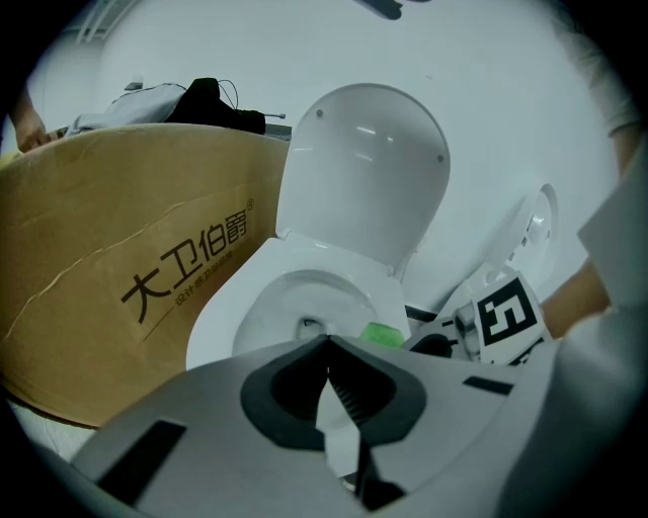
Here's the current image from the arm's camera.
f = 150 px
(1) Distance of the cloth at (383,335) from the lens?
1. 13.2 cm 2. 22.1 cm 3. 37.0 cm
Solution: 2. 22.1 cm
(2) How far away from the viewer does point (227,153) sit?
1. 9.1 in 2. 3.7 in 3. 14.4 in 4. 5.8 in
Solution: 1. 9.1 in
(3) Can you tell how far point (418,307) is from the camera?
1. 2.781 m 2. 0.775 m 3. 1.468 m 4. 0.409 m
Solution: 2. 0.775 m
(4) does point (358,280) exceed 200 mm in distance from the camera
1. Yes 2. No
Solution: 1. Yes
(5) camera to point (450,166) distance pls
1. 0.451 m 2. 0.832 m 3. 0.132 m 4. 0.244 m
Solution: 4. 0.244 m
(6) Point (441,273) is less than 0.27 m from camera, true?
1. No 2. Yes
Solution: 1. No
